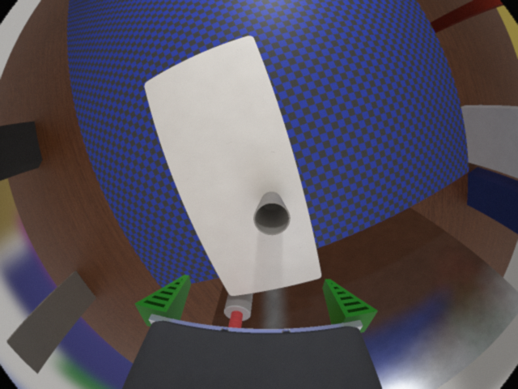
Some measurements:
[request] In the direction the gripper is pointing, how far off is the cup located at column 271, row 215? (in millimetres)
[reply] Around 288 mm to go.
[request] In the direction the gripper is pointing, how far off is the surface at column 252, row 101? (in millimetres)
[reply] Around 316 mm to go.
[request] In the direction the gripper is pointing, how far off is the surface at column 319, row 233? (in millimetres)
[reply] Around 310 mm to go.
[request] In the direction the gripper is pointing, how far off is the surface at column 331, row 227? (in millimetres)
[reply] Around 309 mm to go.
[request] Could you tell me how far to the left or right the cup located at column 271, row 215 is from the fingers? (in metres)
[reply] 0.027 m right, approximately.
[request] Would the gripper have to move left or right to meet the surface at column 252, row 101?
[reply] That's left.
